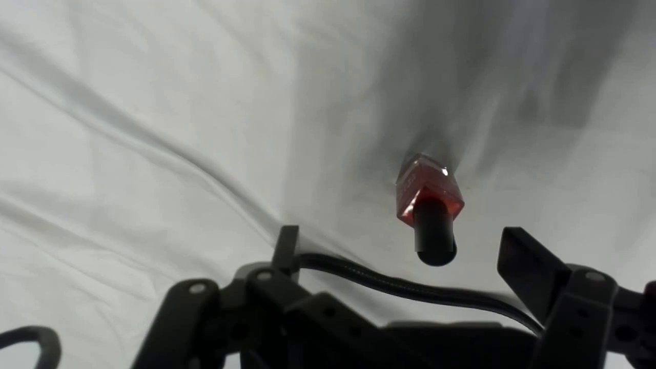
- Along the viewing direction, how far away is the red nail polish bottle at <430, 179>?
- Its depth is about 20.3 centimetres.
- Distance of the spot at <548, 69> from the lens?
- About 20.0 centimetres.
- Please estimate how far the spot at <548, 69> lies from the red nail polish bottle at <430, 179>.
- Estimated: 8.5 centimetres.
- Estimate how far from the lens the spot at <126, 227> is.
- It's roughly 28.6 centimetres from the lens.
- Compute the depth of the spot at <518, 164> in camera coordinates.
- Around 22.3 centimetres.
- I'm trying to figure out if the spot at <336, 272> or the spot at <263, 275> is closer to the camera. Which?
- The spot at <263, 275> is closer.
